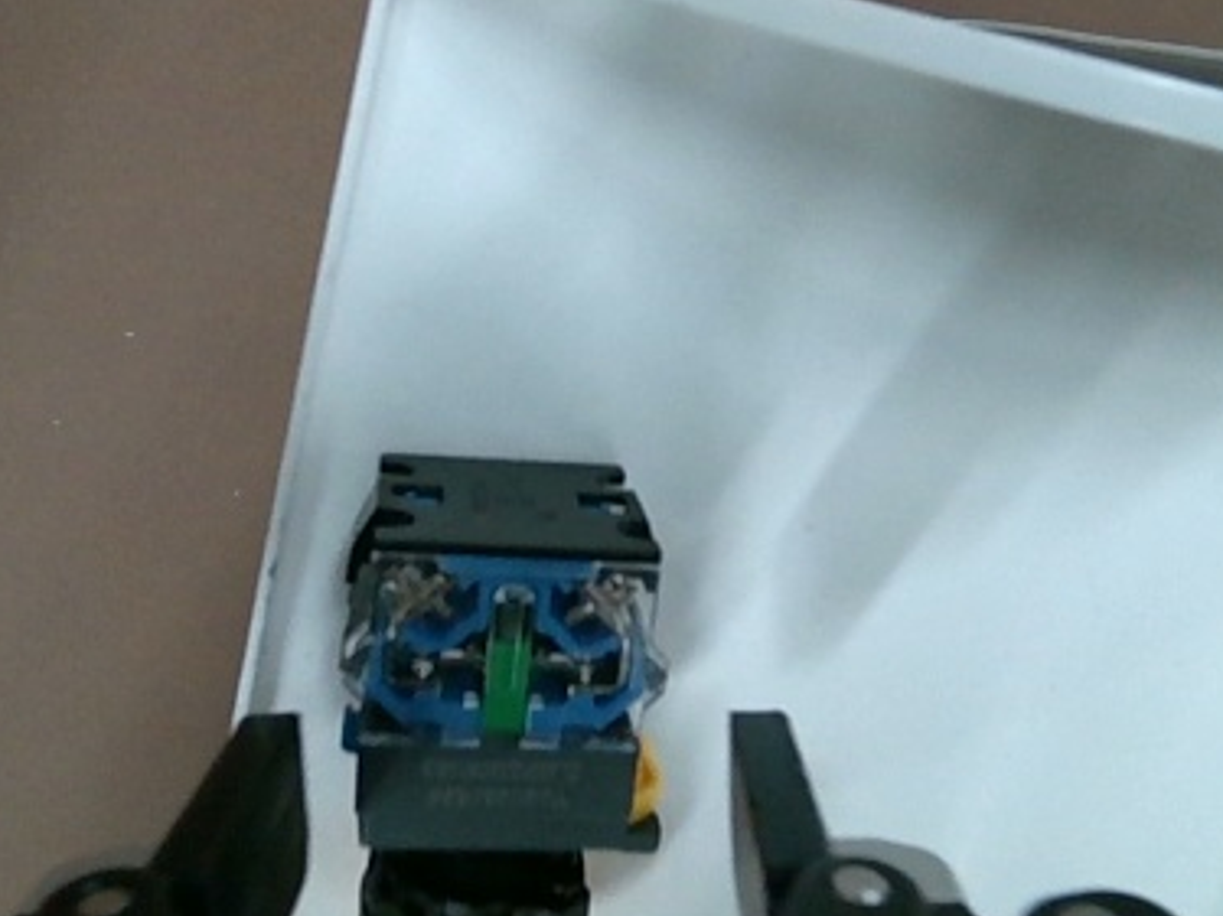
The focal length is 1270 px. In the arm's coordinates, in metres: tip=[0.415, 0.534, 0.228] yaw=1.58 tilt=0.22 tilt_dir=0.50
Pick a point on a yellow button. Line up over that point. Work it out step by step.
Yellow button: at (500, 695)
Going straight down, the gripper lands at: (514, 770)
Offset right in the image ≈ -0.002 m
Offset up in the image ≈ 0.019 m
Image right, in the arm's axes = (cos(yaw), sin(yaw)) = (cos(1.58), sin(1.58)) = (-0.009, 1.000)
Image up, in the arm's axes = (-sin(yaw), cos(yaw)) = (-1.000, -0.009)
Move = offset right * image right + offset up * image up = -0.002 * (-0.009, 1.000) + 0.019 * (-1.000, -0.009) = (-0.019, -0.002) m
Goal = tip + move = (0.415, 0.534) + (-0.019, -0.002) = (0.396, 0.532) m
Distance to move = sqrt((-0.019)^2 + (-0.002)^2) = 0.019 m
Lined up already (within 0.02 m)? 0.019 < 0.02, so yes
